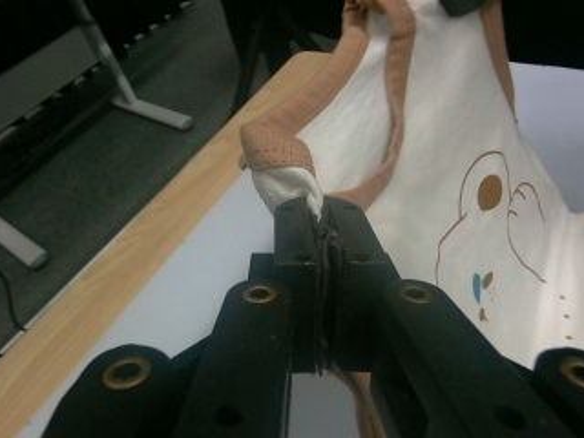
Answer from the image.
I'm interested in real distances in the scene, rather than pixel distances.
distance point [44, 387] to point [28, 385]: 0.02m
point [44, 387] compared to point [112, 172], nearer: point [44, 387]
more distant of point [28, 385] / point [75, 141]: point [75, 141]
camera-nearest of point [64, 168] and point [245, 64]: point [245, 64]
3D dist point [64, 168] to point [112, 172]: 0.24m
